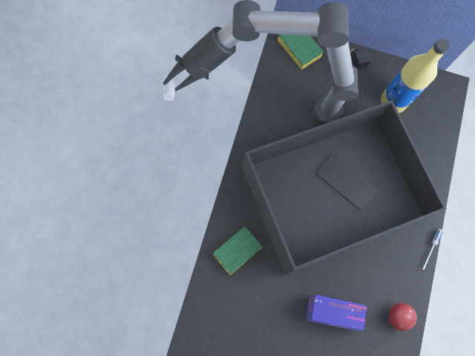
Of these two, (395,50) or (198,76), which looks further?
(395,50)

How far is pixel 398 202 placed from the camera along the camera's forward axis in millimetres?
1363

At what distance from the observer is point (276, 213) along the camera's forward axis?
1.33 meters

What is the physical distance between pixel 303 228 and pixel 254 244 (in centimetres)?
14.0

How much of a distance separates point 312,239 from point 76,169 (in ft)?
3.79

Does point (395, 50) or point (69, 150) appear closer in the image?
point (395, 50)

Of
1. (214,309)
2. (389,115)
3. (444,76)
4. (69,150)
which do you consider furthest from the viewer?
(69,150)

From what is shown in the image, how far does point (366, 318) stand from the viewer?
4.196 feet

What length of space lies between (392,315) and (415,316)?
5.4cm

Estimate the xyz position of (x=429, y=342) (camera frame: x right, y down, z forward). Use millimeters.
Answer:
(739, 633, 2010)

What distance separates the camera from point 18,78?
2.18 meters

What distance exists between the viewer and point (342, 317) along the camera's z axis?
3.960 feet

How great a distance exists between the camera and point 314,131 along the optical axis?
4.218 feet

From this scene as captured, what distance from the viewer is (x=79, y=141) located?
2.13 m

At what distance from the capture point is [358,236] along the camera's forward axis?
133.0 centimetres

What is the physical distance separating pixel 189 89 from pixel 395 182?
3.685ft

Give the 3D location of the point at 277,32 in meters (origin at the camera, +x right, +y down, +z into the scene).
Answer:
(0.083, -0.298, 1.067)
